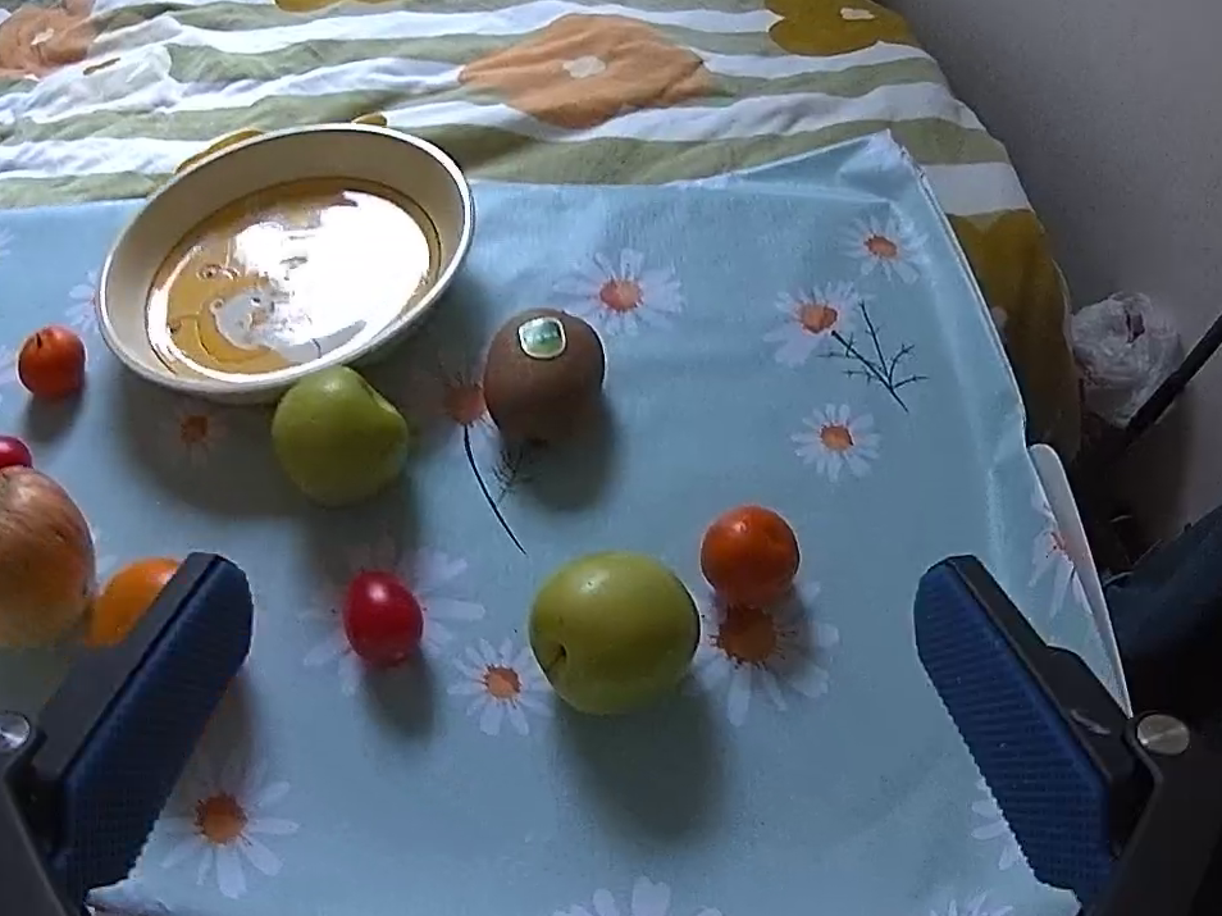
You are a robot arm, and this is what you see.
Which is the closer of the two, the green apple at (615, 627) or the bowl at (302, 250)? The green apple
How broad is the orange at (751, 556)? Around 0.035 metres
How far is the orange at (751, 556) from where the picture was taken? Around 0.265 metres
